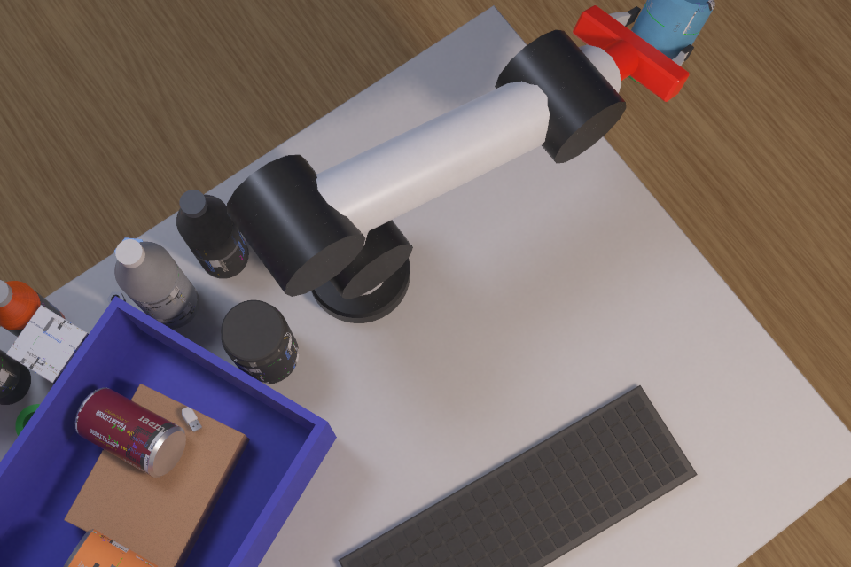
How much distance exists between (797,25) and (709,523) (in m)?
1.436

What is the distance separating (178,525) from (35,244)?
1.156m

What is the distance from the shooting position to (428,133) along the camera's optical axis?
118.1cm

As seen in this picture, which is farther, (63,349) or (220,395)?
(220,395)

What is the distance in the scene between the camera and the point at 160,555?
4.302ft

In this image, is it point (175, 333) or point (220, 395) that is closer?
point (175, 333)

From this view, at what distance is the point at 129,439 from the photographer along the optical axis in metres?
1.294

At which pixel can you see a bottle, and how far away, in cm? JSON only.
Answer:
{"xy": [155, 283], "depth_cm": 128.5}

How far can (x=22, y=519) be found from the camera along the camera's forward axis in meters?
1.368

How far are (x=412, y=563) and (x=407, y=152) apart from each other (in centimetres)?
50.4

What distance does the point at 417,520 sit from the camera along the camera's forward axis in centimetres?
135.1

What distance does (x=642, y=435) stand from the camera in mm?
1375

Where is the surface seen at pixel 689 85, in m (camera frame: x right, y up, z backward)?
(0.566, 0.425, -2.376)

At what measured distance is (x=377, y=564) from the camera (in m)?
1.334

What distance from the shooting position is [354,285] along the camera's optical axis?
127.8 cm

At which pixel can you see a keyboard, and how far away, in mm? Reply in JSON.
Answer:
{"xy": [543, 496], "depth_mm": 1358}

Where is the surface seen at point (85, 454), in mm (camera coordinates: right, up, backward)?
(-427, -215, -1389)

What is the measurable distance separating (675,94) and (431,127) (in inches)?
13.60

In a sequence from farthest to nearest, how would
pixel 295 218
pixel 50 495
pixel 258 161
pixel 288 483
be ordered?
pixel 258 161, pixel 50 495, pixel 288 483, pixel 295 218
